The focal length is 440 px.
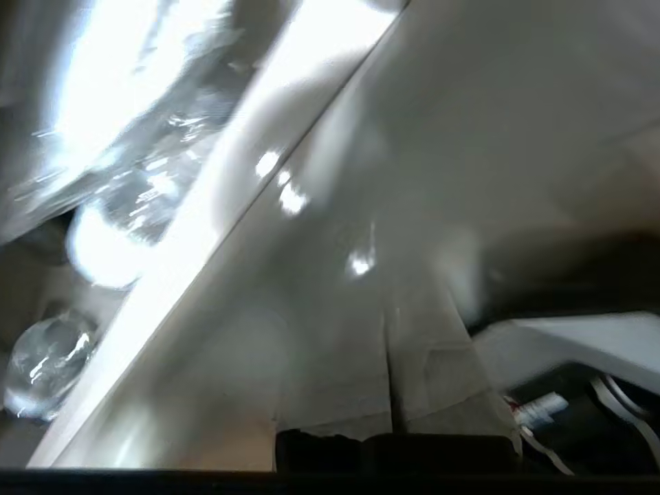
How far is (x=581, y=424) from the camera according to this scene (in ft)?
1.913

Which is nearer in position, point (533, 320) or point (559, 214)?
point (533, 320)

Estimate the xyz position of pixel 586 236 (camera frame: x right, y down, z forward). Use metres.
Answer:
(0.389, -0.017, 0.663)

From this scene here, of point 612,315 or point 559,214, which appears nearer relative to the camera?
point 612,315

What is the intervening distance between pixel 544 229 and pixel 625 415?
0.271m

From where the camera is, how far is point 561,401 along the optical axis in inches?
22.39

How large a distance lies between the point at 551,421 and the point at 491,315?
183 millimetres

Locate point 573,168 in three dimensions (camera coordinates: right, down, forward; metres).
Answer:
(0.341, -0.110, 0.616)

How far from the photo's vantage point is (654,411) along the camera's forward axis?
536 mm

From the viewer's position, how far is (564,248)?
0.677 meters

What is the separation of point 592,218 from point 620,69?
21.1 cm

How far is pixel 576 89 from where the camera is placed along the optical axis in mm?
557

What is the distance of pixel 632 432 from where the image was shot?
0.571 metres

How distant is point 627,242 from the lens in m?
0.649

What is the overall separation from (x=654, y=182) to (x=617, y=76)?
0.531 ft

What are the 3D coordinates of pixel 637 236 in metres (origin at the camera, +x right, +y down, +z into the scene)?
(0.453, -0.016, 0.643)

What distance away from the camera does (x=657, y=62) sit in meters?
0.515

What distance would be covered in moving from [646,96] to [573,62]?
100mm

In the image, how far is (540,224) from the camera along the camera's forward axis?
2.179 ft

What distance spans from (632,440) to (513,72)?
20.05 inches
